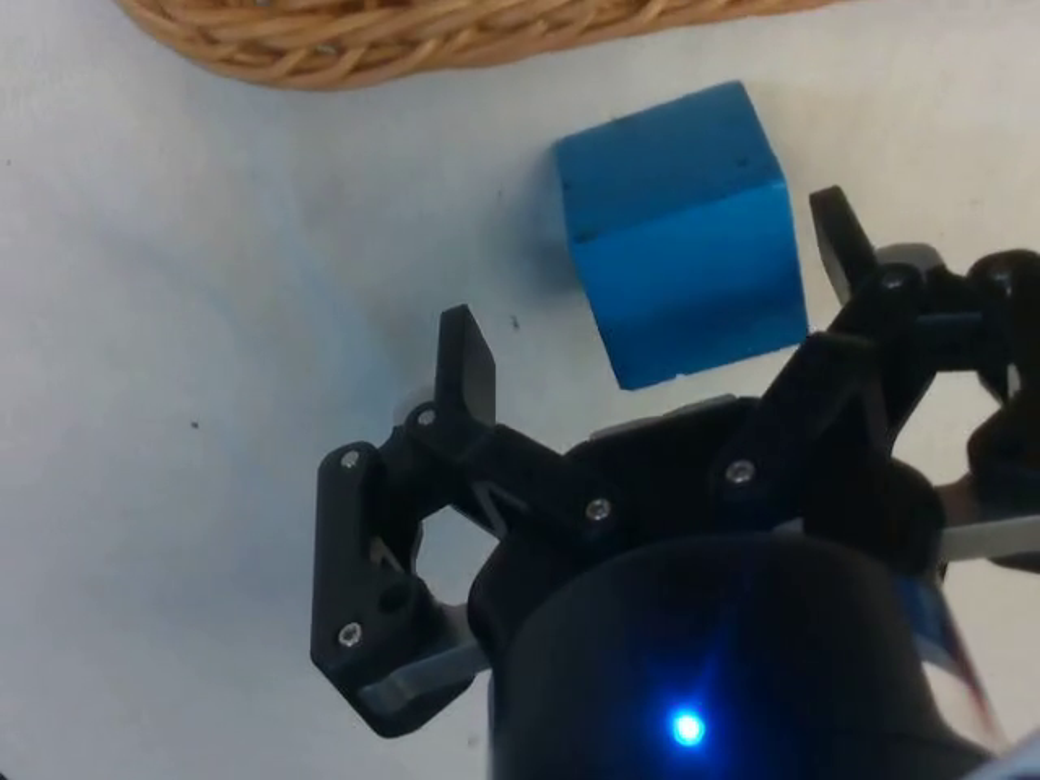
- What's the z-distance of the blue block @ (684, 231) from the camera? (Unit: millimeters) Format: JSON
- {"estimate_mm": 222}
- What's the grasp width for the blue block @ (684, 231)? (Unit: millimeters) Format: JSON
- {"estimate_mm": 49}
